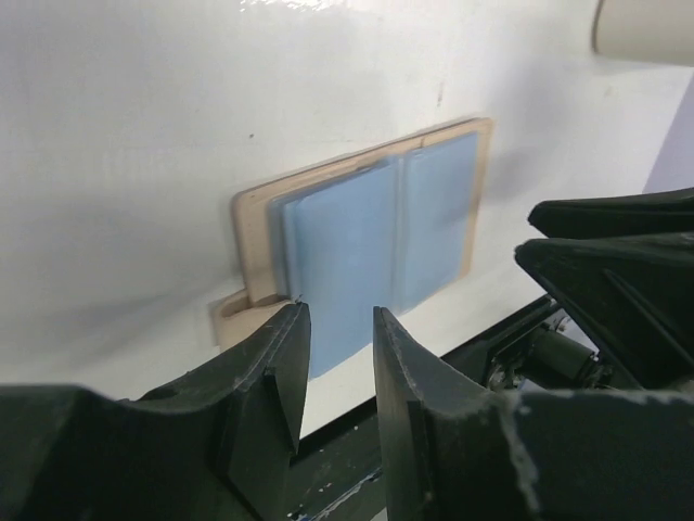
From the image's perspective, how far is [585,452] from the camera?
31 millimetres

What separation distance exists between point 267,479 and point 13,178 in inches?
3.84

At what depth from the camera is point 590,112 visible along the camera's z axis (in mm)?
342

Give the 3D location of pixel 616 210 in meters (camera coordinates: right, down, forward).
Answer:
(0.134, -0.028, 0.213)

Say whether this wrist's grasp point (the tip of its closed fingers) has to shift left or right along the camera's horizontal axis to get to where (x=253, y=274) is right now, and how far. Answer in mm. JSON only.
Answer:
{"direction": "left", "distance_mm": 35}

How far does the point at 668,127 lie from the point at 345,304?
553 millimetres

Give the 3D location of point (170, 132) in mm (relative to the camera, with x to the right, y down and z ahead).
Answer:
(-55, -40, 129)

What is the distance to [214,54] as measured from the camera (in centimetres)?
12.8

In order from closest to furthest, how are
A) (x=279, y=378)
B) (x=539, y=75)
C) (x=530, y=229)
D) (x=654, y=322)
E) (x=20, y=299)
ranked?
(x=279, y=378), (x=20, y=299), (x=654, y=322), (x=539, y=75), (x=530, y=229)

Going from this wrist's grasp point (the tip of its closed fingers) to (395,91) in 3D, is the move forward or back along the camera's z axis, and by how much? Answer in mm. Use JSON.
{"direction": "forward", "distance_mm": 36}

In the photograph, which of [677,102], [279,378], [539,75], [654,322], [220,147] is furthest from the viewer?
[677,102]

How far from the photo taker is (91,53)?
10.8 cm

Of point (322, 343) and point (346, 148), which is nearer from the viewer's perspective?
point (346, 148)

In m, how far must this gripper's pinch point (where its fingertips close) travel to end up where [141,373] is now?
0.077

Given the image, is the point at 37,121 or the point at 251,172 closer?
the point at 37,121

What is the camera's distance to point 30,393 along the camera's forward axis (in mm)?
34

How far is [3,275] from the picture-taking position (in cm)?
11.4

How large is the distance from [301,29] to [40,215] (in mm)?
100

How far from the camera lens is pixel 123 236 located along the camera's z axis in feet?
0.431

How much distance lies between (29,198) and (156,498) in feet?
0.330

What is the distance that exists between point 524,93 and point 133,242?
9.37 inches

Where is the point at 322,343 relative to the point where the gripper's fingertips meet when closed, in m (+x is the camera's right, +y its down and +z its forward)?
(-0.009, 0.021, 0.054)

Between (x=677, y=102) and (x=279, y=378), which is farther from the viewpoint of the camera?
(x=677, y=102)

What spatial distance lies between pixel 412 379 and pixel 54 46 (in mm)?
115

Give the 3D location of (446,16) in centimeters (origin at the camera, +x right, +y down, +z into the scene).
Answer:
(4.2, -11.1, 18.9)

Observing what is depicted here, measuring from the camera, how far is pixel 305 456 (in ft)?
0.846

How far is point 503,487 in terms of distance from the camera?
3.0 centimetres
